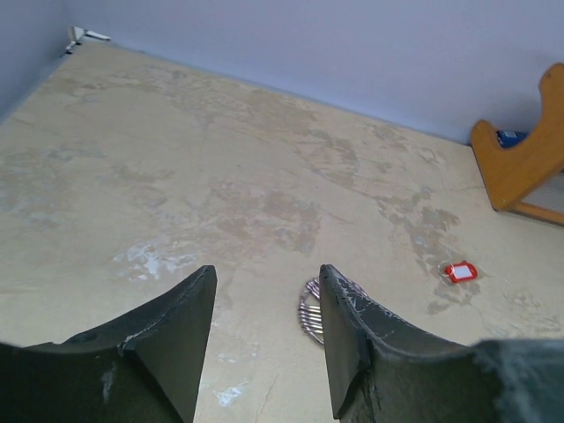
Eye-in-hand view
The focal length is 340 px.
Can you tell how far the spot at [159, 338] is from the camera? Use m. 0.077
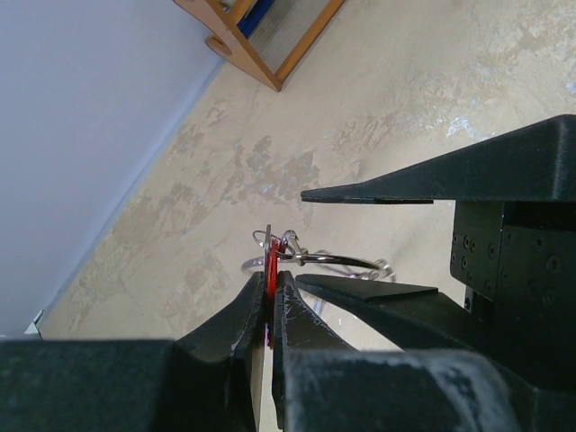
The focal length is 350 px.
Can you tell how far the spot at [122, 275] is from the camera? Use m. 0.648
